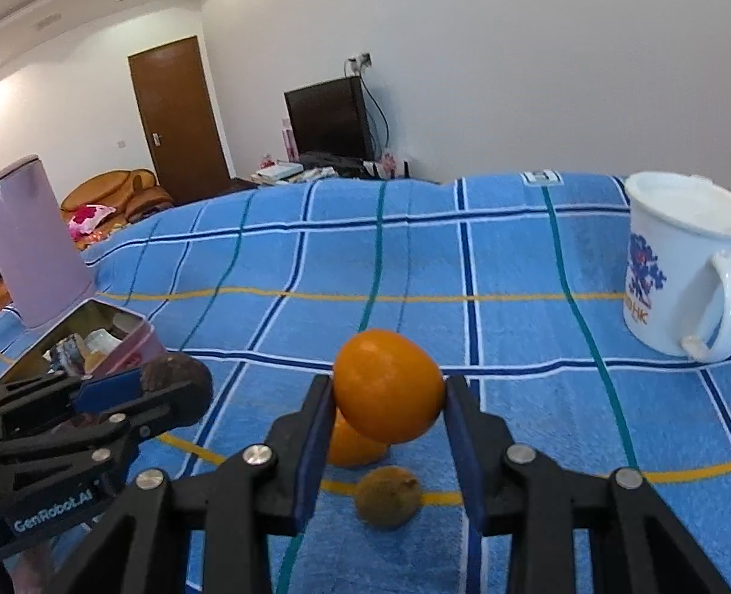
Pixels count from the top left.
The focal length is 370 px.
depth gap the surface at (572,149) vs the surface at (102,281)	570 mm
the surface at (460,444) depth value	87 mm
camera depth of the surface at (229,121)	3572 mm
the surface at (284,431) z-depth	89 mm
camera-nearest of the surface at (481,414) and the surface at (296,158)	The surface at (481,414)
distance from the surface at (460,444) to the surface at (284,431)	45 mm
